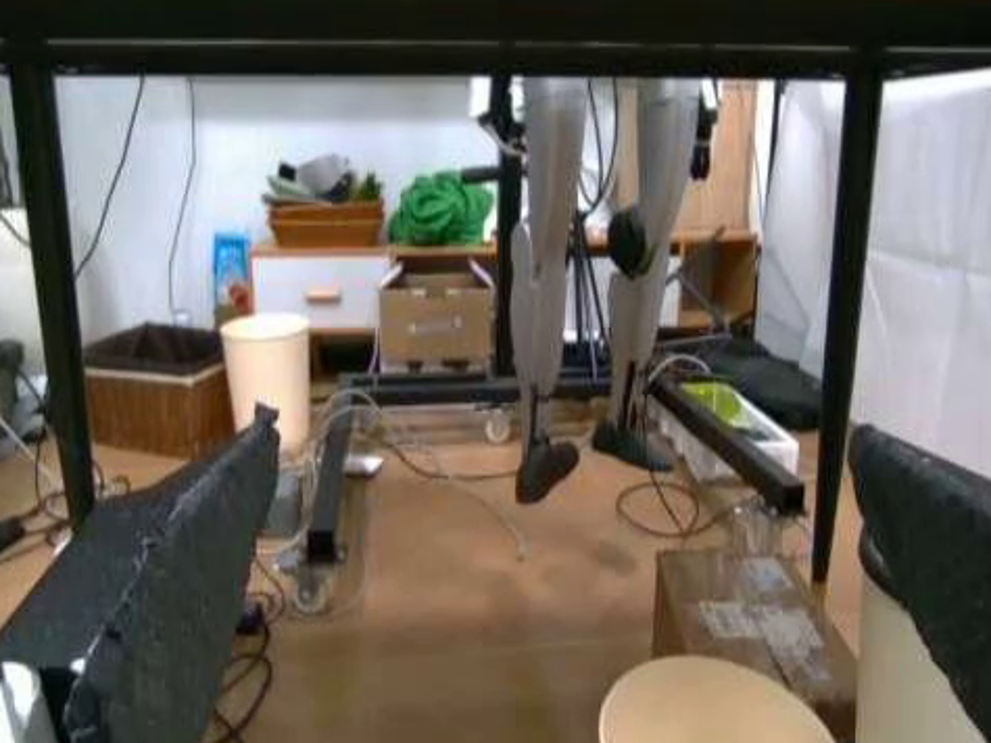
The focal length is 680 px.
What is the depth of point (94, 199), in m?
2.417
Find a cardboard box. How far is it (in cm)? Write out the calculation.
Position in the image: (437, 314)
Edge pixels: (380, 316), (491, 316)
Apparent size = 491 − 380 = 111 px
Real size ≈ 34.8 cm
Depth = focal length × real size ÷ apparent size = 680 × 34.8 ÷ 111 = 213.2 cm
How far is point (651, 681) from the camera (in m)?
0.732
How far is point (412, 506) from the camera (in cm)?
167.4
